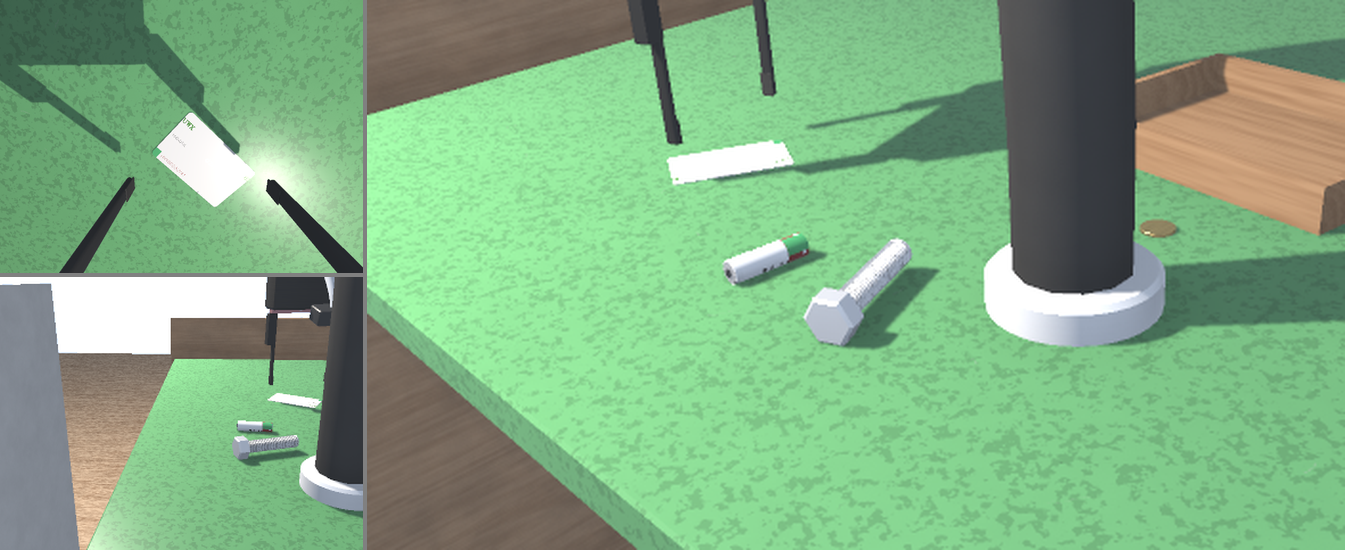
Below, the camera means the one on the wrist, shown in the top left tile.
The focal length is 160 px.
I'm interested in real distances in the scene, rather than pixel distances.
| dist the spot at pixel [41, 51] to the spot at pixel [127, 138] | 9.8 cm |
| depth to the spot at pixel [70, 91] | 14.3 cm |
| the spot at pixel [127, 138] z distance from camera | 15.2 cm |
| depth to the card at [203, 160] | 15.4 cm |
